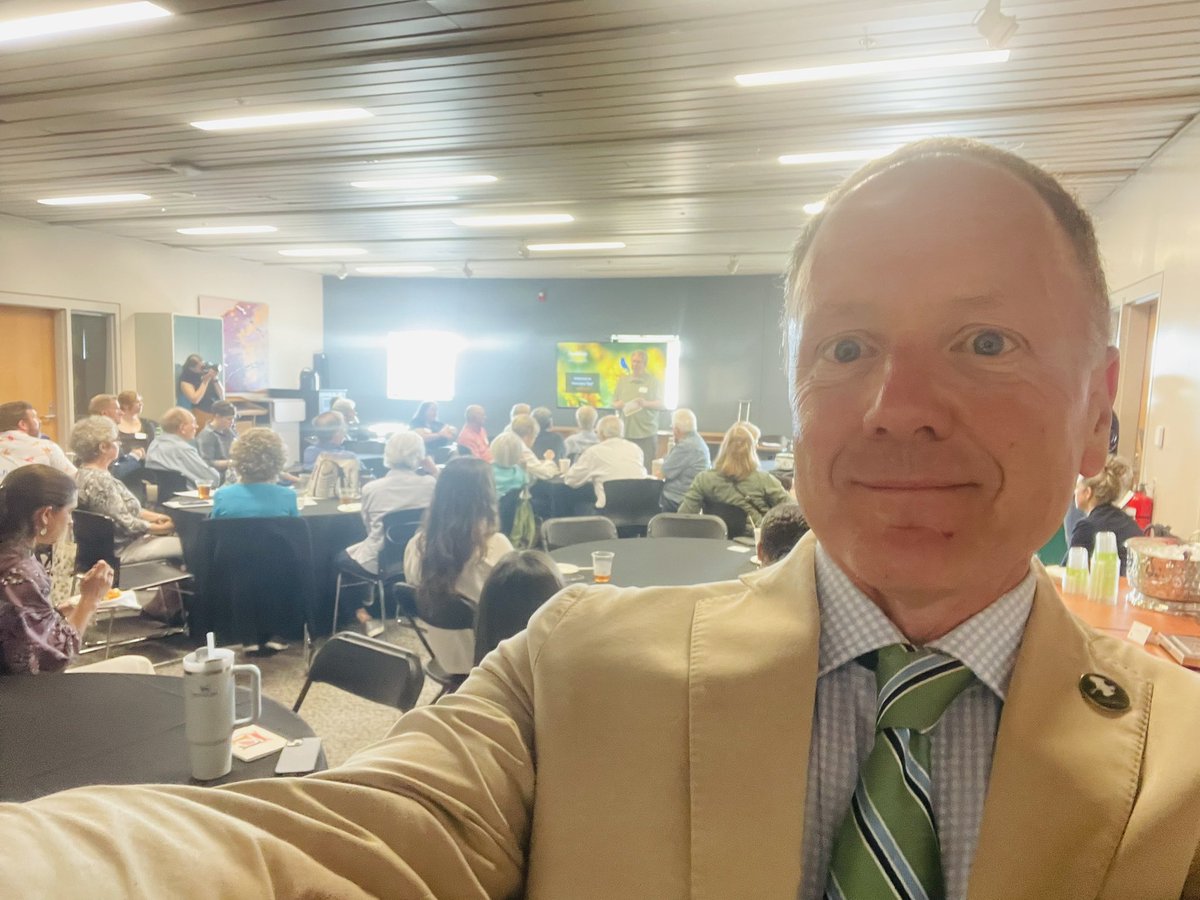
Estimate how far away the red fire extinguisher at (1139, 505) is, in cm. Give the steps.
Endpoints: (1141, 484), (1141, 528)
Actual span ~ 27.6 cm
Span in pixels = 528 - 484 = 44 px
Focal length ~ 720 px
Depth = focal length * actual span / span in pixels = 720 * 27.6 / 44 = 451.6 cm
